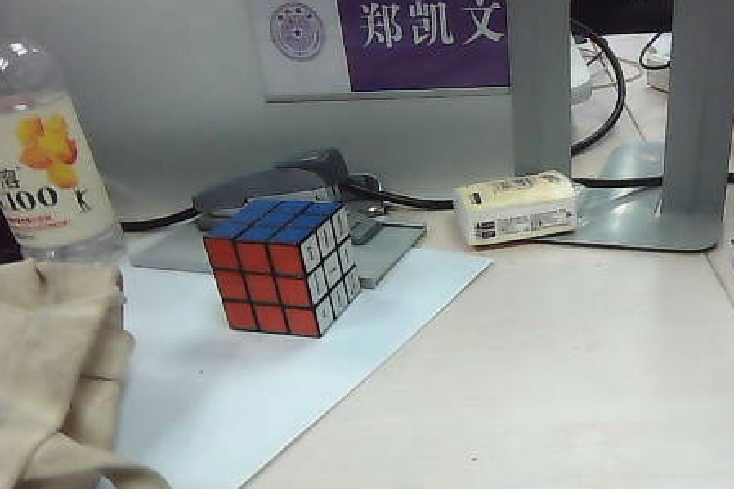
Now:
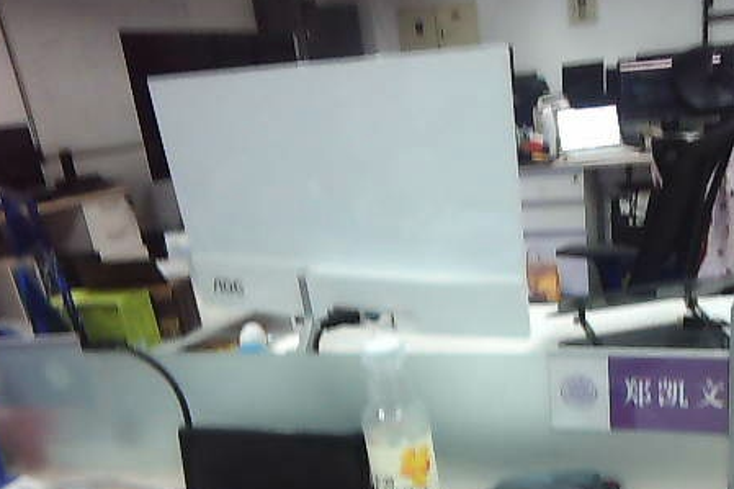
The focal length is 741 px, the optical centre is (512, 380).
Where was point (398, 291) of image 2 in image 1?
out of view
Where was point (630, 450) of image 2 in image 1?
[384, 133]
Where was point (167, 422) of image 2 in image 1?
out of view
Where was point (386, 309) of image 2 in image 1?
out of view
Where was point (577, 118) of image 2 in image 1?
out of view
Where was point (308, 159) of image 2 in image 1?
out of view
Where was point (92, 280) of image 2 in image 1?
out of view
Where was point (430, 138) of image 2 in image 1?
out of view
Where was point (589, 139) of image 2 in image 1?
out of view
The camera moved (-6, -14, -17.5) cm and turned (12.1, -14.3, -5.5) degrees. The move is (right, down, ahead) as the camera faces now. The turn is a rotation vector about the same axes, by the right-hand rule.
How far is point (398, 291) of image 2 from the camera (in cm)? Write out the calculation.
In image 1: out of view, so can't triangulate
Depth ≈ 92.3 cm
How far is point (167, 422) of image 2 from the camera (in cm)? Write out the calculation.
In image 1: out of view, so can't triangulate
Depth ≈ 89.6 cm
